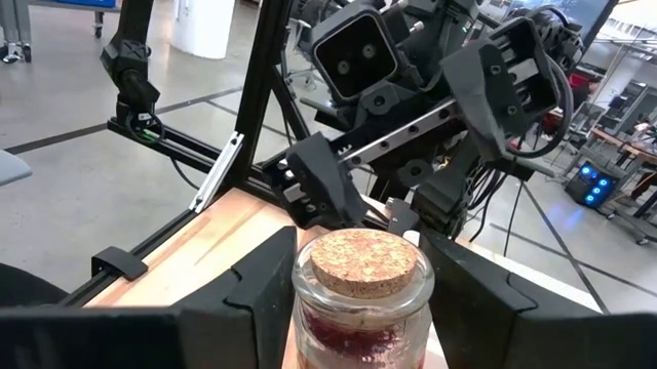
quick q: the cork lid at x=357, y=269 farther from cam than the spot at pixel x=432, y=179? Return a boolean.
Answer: False
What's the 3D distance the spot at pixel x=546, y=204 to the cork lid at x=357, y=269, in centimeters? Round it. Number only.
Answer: 472
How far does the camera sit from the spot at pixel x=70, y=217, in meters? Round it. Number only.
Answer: 1.54
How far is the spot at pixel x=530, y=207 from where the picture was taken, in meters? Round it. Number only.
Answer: 3.71
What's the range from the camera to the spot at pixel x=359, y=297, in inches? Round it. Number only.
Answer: 3
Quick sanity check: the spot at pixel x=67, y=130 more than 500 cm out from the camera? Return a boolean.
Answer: False
